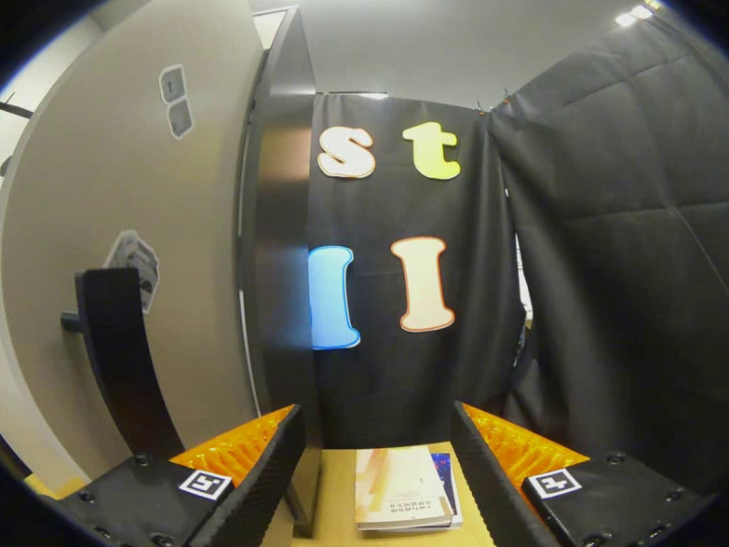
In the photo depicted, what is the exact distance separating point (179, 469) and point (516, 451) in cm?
12.3

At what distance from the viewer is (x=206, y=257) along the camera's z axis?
0.760 ft

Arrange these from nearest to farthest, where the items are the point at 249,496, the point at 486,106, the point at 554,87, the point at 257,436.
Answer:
1. the point at 249,496
2. the point at 257,436
3. the point at 554,87
4. the point at 486,106

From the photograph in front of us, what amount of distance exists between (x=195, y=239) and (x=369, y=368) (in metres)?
0.73

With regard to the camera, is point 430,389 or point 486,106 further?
point 486,106

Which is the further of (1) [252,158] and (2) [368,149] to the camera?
(2) [368,149]

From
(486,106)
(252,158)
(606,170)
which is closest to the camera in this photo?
(252,158)

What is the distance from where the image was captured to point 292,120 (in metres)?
0.42

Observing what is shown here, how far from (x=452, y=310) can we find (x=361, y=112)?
90.3cm

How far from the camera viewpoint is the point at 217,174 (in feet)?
0.79

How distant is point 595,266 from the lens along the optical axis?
21.77 inches

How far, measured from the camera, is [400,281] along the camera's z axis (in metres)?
0.90

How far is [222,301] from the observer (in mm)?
255

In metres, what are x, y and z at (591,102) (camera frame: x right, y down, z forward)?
(0.585, -0.523, 0.478)

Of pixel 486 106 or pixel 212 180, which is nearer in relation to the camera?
pixel 212 180

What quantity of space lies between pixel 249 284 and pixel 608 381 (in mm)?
757

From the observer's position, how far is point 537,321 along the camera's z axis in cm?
80.2

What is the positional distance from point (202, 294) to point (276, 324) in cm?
14.1

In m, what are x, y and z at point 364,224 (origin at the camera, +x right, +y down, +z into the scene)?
(-0.001, -0.175, 0.910)

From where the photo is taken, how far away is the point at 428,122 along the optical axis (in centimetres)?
103.5

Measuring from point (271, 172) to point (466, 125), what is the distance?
107.2cm

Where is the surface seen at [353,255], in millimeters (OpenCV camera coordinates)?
(-34, -60, 885)

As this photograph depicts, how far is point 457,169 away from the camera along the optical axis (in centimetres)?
100.6
